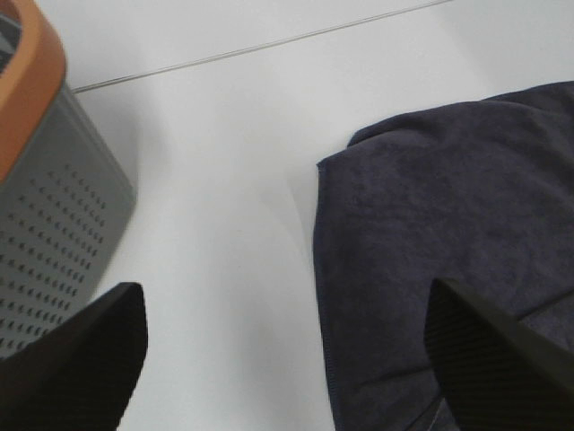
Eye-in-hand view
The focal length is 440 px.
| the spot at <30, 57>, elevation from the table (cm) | 19.2 |
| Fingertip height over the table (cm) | 23.3 |
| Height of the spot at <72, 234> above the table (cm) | 7.6 |
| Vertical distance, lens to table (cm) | 35.7 |
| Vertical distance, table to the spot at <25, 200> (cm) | 13.9 |
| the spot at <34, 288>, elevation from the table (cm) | 8.5 |
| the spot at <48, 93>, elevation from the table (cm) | 17.4 |
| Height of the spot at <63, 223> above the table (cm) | 9.3 |
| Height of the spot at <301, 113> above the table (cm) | 0.0 |
